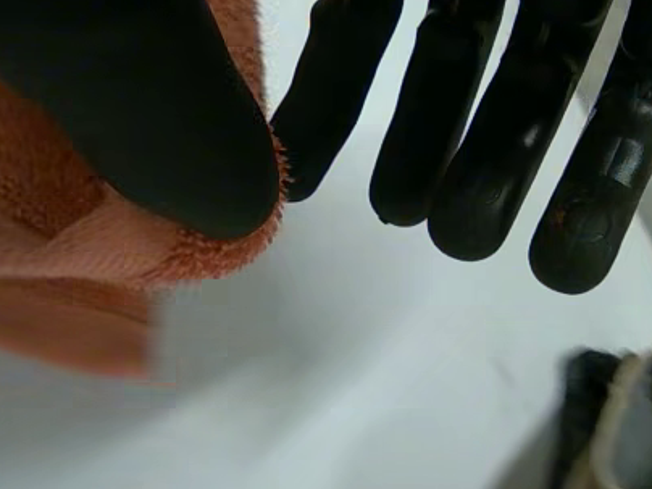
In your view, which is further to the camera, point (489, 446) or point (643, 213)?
point (643, 213)

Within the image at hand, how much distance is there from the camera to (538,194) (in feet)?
1.40

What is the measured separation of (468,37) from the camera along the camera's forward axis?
13.2 cm

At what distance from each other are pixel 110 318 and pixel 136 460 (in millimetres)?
37

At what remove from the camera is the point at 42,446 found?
0.15 m

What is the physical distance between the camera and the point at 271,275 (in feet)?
0.74

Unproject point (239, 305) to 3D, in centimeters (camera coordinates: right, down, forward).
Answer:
(-2.8, 2.0, 20.9)

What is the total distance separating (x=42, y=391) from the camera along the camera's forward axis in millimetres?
156

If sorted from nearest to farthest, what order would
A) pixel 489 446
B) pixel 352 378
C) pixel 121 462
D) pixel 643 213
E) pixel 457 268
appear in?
pixel 121 462, pixel 352 378, pixel 489 446, pixel 457 268, pixel 643 213

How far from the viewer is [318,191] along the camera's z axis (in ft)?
0.86

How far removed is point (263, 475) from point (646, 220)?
0.55 metres

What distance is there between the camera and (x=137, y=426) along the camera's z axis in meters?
0.17

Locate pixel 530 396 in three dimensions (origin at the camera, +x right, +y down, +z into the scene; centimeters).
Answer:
(10.4, 7.7, 31.2)

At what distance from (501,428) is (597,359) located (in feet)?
0.29

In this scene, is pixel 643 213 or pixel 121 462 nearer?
pixel 121 462

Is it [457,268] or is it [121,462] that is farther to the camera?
[457,268]

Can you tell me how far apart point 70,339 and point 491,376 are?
0.649ft

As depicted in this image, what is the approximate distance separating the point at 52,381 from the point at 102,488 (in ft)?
0.09

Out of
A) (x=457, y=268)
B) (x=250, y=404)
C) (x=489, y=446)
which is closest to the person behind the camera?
(x=250, y=404)

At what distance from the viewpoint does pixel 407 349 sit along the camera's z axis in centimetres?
26.0

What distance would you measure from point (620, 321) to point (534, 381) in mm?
166

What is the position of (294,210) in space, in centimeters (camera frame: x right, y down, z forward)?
(-1.2, -1.3, 24.6)

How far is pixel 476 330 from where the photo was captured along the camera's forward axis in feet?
0.99
